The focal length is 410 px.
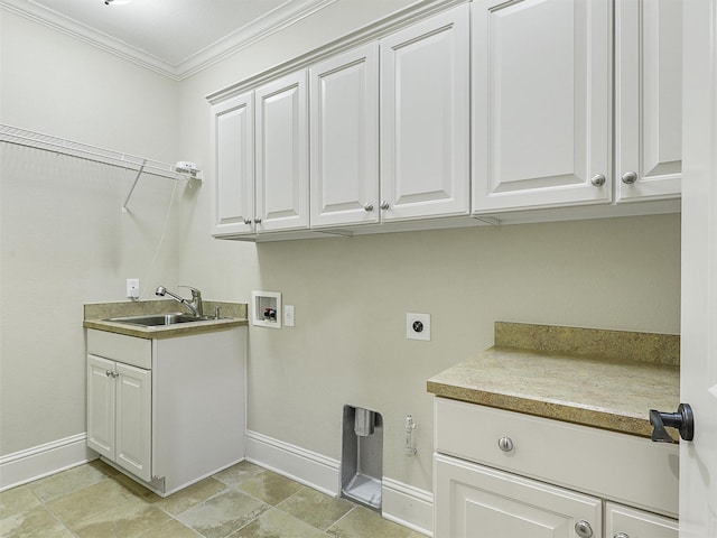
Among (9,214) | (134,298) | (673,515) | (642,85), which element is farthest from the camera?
(134,298)

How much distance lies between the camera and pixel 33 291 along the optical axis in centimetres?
230

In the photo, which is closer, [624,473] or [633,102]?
[624,473]

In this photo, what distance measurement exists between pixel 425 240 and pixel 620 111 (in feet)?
2.94

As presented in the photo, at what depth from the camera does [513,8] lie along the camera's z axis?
1.30 meters

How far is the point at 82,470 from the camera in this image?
2395mm

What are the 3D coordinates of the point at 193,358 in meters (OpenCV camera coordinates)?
(-0.92, 0.50, 2.26)

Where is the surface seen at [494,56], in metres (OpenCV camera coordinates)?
(0.45, -0.70, 1.33)

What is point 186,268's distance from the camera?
296cm

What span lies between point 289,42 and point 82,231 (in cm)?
171

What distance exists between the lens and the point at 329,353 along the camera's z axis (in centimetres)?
218

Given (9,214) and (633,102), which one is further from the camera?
(9,214)

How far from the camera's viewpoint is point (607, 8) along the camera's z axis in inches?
45.0

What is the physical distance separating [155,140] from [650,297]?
3.04 meters

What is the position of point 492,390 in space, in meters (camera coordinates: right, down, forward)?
(0.35, 0.32, 1.06)

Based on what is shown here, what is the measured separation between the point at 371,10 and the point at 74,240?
2.16m

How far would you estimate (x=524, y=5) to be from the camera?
1280mm

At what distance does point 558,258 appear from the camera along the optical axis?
154 centimetres

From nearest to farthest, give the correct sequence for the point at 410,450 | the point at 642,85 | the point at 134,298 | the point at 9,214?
1. the point at 642,85
2. the point at 410,450
3. the point at 9,214
4. the point at 134,298

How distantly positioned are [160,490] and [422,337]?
1589 mm

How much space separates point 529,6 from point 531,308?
3.42 ft

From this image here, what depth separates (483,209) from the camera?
137cm

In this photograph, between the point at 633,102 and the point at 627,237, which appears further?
the point at 627,237
